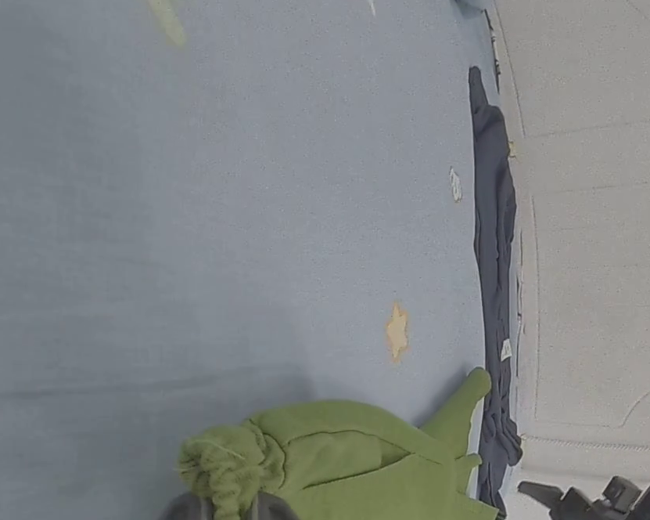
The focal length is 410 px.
The 3D distance between the surface at (554,220) and the surface at (105,429) comes to 97.1 cm.
Given the surface at (574,375) and the surface at (105,429), the farther one from the lens is the surface at (574,375).
In terms of distance to the camera, between the surface at (138,41) and the surface at (554,220) the larger belongs to the surface at (554,220).
Measured in 3D, the distance from the surface at (159,393) to the surface at (574,375) is 95.6 cm.
Measured from the camera, the surface at (484,365) is 51.4 cm away.
